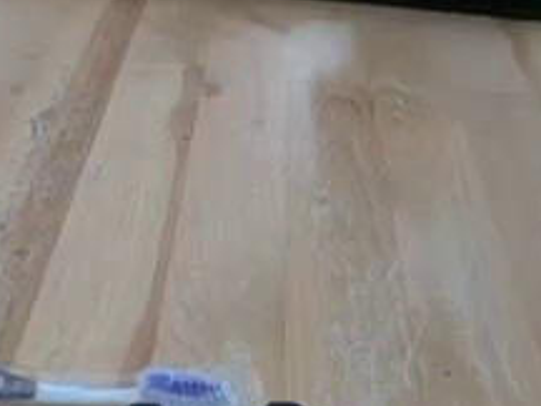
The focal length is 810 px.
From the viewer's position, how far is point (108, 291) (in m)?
0.305

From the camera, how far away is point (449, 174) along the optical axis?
0.411 m

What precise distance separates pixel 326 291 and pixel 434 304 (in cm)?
4.2

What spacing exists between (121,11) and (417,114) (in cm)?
20.4

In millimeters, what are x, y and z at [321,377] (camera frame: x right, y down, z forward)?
(17, 61, 285)

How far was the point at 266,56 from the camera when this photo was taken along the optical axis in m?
0.499

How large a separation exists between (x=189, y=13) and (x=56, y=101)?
0.148 meters

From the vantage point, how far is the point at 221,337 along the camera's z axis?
29.5 cm

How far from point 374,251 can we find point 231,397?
111mm

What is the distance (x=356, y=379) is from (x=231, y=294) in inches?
2.34

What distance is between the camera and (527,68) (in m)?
0.526

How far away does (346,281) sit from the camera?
33.2cm

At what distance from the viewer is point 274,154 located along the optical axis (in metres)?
0.407

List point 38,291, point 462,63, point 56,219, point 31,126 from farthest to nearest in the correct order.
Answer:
point 462,63 → point 31,126 → point 56,219 → point 38,291

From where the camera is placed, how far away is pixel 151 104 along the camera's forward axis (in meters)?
0.433

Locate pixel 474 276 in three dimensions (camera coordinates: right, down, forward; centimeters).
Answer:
(8.1, 3.1, 34.7)

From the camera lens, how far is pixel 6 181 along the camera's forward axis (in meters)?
0.358

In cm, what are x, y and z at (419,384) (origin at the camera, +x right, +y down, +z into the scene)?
(5.1, 6.4, 28.9)

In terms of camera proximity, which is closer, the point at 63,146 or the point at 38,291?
the point at 38,291

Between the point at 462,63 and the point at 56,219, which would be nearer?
the point at 56,219

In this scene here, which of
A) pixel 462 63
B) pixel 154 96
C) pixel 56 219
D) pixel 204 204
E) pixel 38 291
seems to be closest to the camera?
pixel 38 291

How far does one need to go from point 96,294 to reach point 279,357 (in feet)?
0.241
